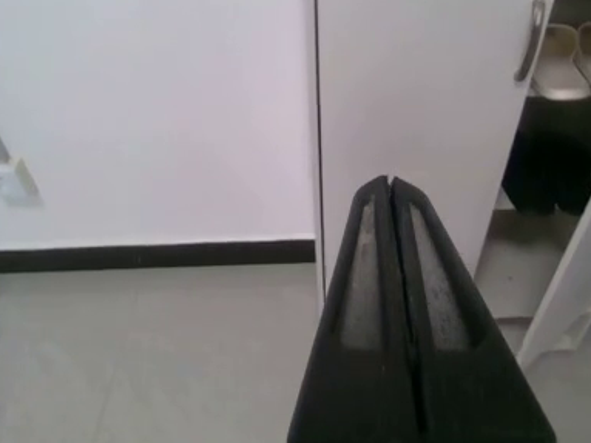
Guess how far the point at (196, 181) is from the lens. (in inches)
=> approximately 39in
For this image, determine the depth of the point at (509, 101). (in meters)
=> approximately 0.56m
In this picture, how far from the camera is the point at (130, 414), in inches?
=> approximately 38in
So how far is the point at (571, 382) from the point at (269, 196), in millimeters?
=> approximately 696mm
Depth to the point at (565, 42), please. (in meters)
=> approximately 0.66m
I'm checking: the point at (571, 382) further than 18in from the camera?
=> yes
